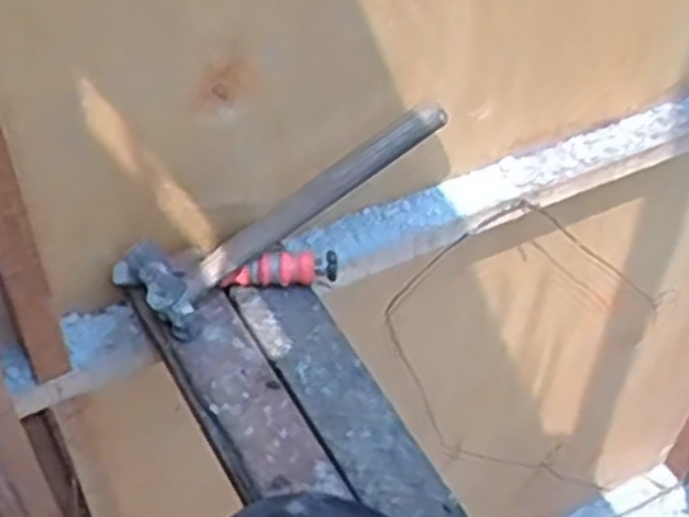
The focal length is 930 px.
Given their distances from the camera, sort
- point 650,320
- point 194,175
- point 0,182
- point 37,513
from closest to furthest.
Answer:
point 0,182 → point 194,175 → point 37,513 → point 650,320

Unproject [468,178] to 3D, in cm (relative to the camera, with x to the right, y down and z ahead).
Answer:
(13.7, -8.8, 102.8)

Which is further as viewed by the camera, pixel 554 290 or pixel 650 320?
pixel 650 320

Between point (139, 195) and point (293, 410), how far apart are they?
0.239m

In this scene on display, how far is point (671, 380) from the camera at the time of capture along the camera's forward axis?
5.786 feet

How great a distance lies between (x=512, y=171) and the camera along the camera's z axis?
3.460 ft

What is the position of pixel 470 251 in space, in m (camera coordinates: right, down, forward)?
(0.153, -0.008, 1.120)

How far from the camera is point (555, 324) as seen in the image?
145.1 centimetres

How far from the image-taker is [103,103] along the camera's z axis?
0.752 meters

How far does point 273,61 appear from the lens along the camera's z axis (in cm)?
81.2

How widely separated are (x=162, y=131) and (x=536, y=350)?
838 millimetres

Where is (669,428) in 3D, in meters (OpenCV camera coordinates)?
(0.665, 0.348, 1.889)

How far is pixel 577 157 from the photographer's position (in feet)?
3.591

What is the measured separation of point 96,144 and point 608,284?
0.887 m

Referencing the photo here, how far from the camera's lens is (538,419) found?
5.251ft

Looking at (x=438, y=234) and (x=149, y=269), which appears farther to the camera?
(x=438, y=234)

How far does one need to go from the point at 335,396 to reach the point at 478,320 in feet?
1.719

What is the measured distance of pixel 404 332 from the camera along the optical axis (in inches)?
46.40

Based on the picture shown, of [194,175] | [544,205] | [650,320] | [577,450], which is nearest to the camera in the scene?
[194,175]

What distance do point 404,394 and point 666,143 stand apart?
484 millimetres

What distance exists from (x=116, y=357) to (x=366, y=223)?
0.953ft

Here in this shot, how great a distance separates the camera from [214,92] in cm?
80.7
